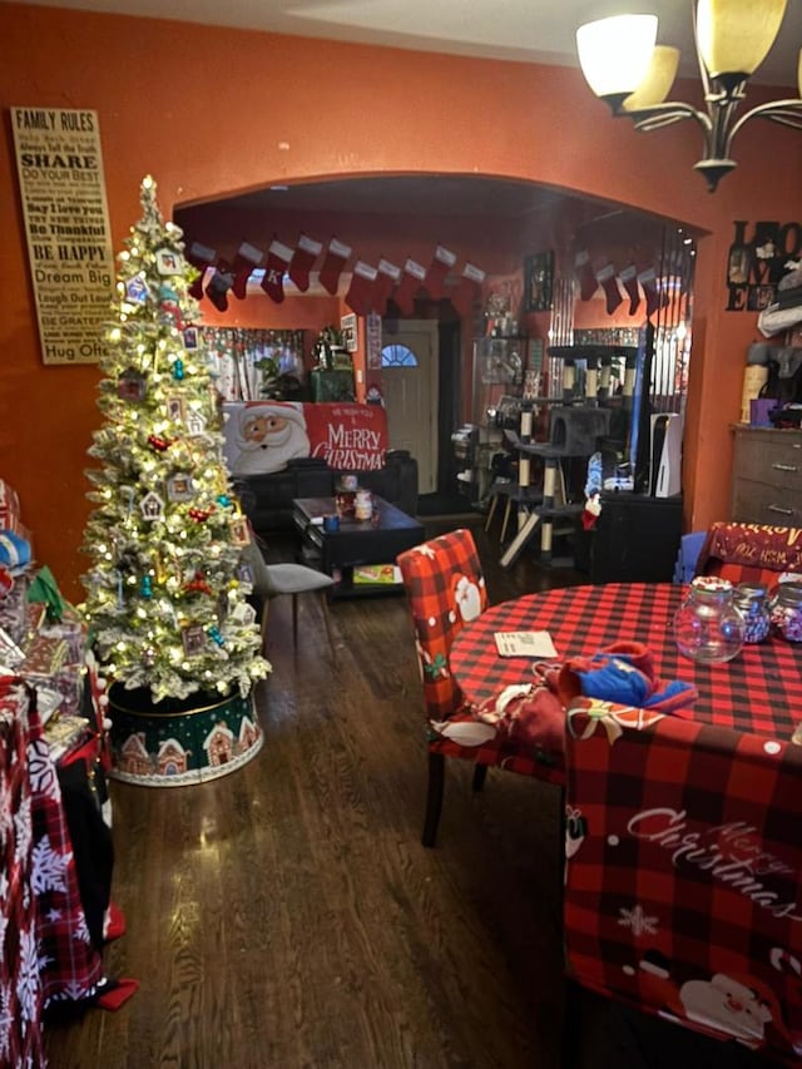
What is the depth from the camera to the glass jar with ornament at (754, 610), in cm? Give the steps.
Opposite edges: (747, 583), (758, 644)
True span across the line of sight ~ 16.2 cm
Apparent span = sqrt((758 - 747)**2 + (644 - 583)**2) = 62 px
Focal length ~ 720 px
Distance from the camera = focal length * true span / apparent span = 720 * 16.2 / 62 = 188.1 cm
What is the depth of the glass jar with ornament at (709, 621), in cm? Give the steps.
Opposite edges: (708, 577), (708, 665)
True span across the line of sight ~ 22.2 cm
Apparent span = 665 - 577 = 88 px
Distance from the camera = focal length * true span / apparent span = 720 * 22.2 / 88 = 181.6 cm
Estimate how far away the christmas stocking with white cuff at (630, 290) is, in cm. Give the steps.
Opposite edges: (627, 267), (634, 315)
True span across the line of sight ~ 36.5 cm
Apparent span = sqrt((634 - 627)**2 + (315 - 267)**2) = 49 px
Distance from the camera = focal length * true span / apparent span = 720 * 36.5 / 49 = 536.3 cm
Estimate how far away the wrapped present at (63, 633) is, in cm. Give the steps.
Opposite edges: (70, 615), (70, 663)
True span across the line of sight ~ 14.4 cm
Apparent span = 663 - 615 = 48 px
Distance from the camera = focal length * true span / apparent span = 720 * 14.4 / 48 = 216.0 cm
